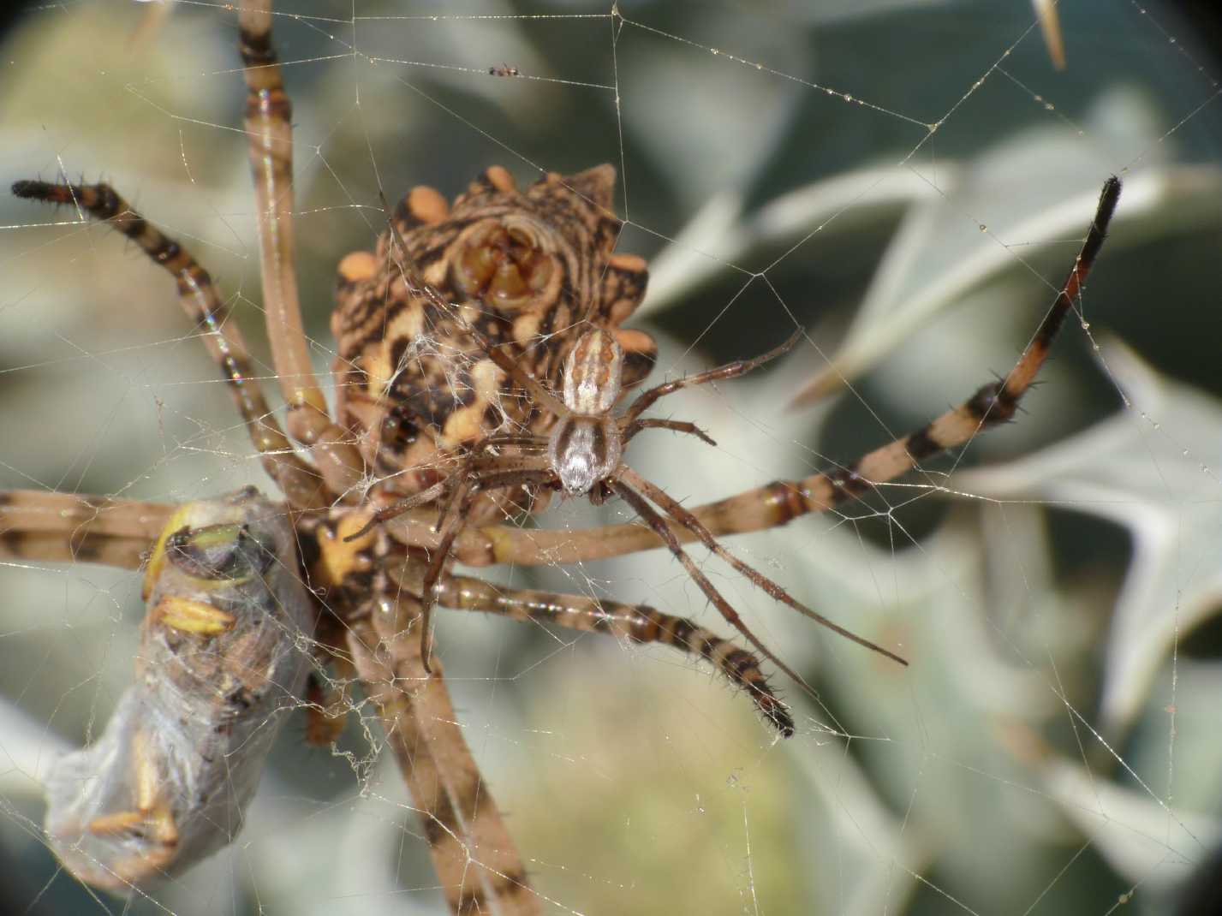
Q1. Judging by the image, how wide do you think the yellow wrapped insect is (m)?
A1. ~0.006 metres

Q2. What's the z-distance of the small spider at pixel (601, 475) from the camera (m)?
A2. ~0.040 metres

